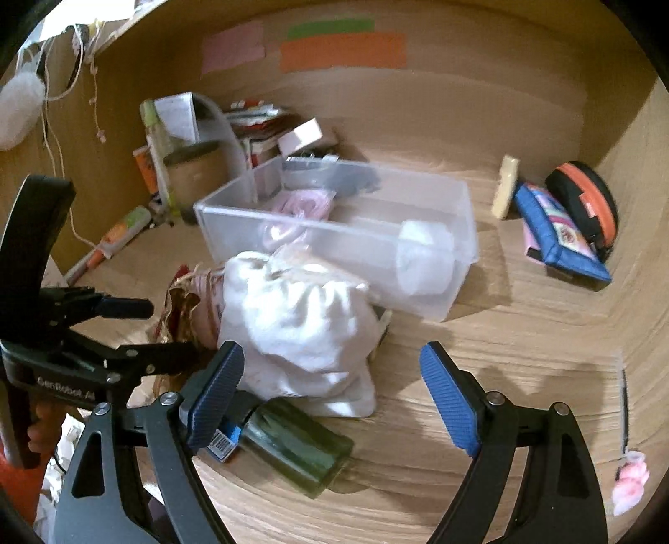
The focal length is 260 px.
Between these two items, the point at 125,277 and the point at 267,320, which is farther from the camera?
the point at 125,277

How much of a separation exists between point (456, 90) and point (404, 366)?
38.1 cm

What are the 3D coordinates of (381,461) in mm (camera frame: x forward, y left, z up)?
(126, -31, -111)

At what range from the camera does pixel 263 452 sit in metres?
0.110

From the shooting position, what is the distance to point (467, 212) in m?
0.206

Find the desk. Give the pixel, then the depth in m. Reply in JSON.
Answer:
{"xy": [522, 335], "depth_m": 0.183}

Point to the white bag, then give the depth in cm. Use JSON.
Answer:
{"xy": [300, 326], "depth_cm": 11.3}

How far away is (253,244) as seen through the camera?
231mm

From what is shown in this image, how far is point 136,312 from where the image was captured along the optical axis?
17.8cm

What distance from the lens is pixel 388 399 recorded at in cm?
15.9

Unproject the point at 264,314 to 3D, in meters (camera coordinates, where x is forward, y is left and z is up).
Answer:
(0.113, 0.030, -0.016)

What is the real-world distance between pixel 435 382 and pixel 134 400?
0.724ft

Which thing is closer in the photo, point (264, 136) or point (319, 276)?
point (319, 276)

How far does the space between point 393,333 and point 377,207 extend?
0.185m

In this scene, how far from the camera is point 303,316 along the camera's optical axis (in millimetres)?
114

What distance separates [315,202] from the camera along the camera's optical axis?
1.047 feet

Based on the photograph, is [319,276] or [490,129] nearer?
[319,276]

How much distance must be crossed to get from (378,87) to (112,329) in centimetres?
48.0

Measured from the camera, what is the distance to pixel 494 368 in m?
0.165
